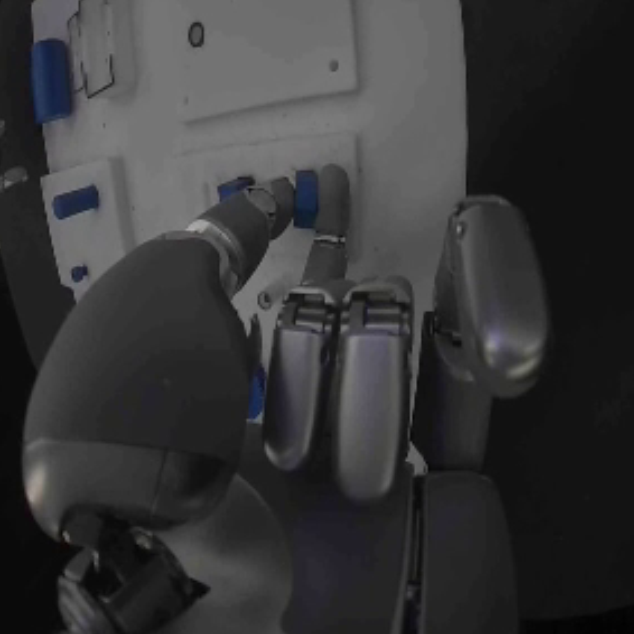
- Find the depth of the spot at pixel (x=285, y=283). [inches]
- Roughly 7.2 in from the viewpoint.
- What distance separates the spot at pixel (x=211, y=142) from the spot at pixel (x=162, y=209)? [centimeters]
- About 6.2 cm apart.
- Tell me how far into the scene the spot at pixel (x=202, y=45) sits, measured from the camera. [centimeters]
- Approximately 13.1 cm.
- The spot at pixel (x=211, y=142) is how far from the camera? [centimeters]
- Somewhere near 16.1 cm.
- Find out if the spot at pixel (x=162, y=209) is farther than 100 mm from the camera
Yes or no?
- Yes.
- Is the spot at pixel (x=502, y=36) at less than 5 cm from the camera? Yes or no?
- No.
